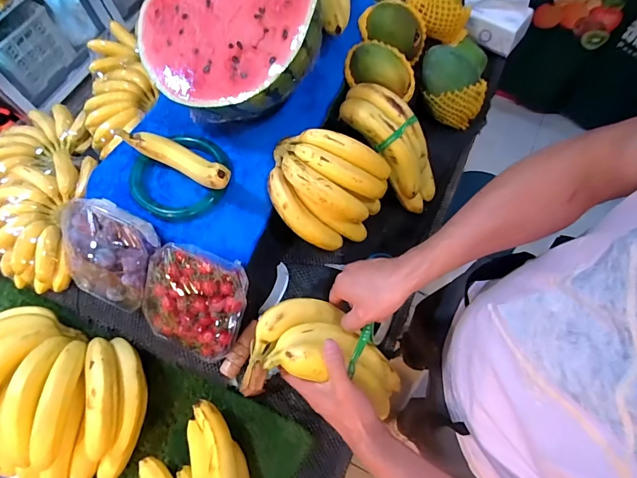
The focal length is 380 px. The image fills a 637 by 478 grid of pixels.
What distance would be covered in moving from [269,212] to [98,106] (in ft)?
1.256

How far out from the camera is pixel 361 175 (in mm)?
554

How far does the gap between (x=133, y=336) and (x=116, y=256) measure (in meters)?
0.131

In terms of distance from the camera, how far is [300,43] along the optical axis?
1.659ft

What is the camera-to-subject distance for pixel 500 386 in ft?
1.283

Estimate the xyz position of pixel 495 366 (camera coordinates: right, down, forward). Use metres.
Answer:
(0.184, 0.132, 0.399)

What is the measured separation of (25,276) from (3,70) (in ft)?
5.204

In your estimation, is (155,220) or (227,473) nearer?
(227,473)

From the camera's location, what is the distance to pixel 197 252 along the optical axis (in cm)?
51.1

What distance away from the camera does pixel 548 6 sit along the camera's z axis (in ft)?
4.492

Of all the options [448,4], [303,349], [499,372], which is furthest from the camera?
[448,4]

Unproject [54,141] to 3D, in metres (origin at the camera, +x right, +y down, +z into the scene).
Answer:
(-0.506, -0.186, 0.738)

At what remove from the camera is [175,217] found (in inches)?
21.47

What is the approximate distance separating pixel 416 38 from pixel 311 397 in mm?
669

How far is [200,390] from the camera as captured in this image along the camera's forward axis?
0.594 m

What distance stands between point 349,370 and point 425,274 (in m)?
0.144

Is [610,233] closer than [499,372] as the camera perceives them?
Yes

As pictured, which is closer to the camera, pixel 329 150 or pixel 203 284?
pixel 203 284

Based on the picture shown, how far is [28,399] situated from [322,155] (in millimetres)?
505

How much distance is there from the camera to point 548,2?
1355mm

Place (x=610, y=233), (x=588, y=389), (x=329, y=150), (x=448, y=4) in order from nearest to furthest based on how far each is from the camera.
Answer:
(x=588, y=389) < (x=610, y=233) < (x=329, y=150) < (x=448, y=4)

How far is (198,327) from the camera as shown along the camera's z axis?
0.511 meters

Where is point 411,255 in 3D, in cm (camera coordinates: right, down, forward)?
(11.1, 1.9, 45.7)
